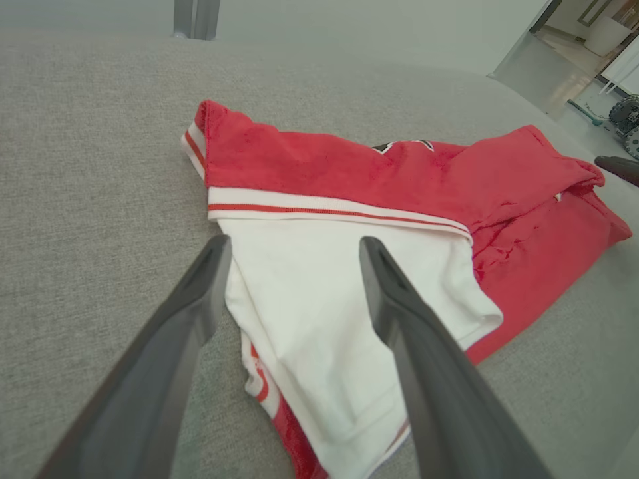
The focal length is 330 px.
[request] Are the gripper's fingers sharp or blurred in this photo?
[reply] Blurred
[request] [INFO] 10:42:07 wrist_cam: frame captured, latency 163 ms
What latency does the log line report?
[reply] The log line reports a latency of 163 ms.
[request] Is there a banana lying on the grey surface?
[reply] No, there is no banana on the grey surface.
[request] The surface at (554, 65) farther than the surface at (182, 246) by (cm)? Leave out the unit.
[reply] 285.4
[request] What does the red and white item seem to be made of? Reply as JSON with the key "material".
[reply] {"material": "fabric"}
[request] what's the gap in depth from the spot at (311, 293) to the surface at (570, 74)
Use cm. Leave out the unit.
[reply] 286.5
